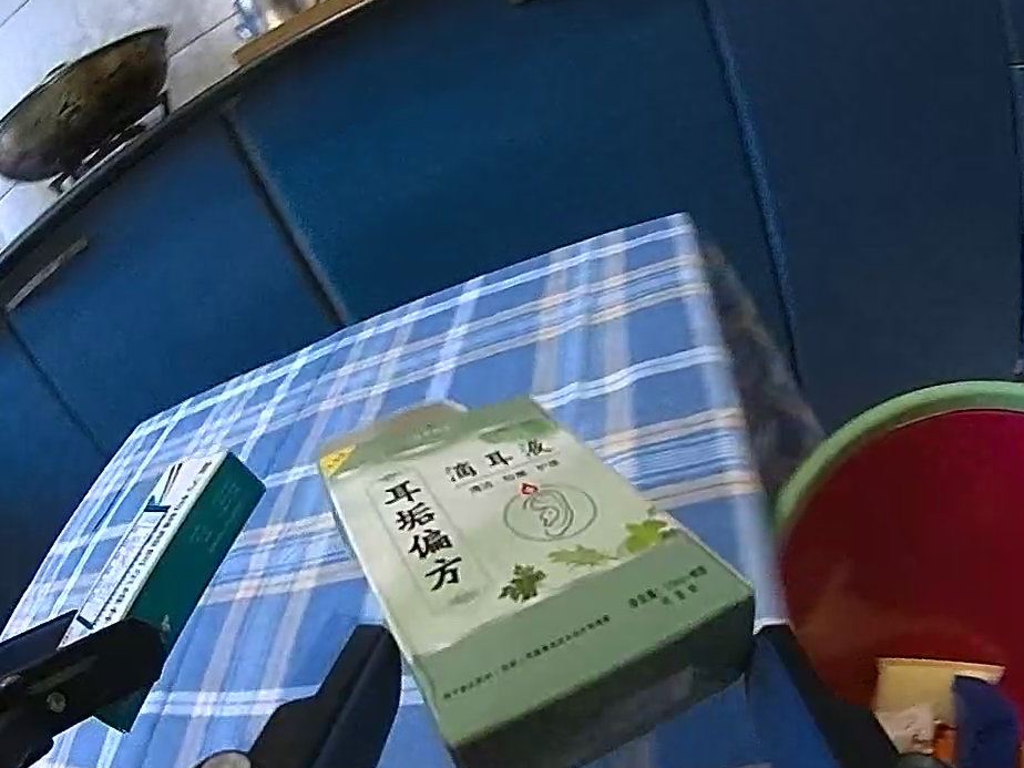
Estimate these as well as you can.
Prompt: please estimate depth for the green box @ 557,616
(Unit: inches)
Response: Depth: 4.3 inches.

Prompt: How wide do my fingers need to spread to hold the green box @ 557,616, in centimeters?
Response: Around 5.2 centimeters across.

